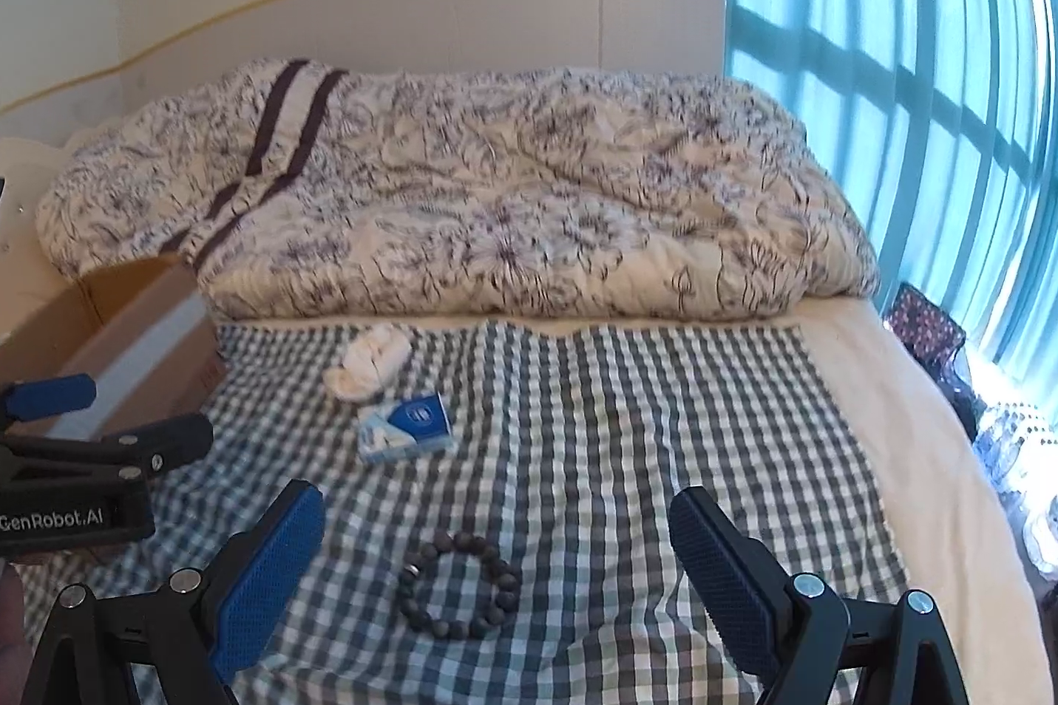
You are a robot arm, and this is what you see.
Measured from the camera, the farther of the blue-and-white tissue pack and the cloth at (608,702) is the blue-and-white tissue pack.
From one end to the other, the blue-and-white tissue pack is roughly seven centimetres.
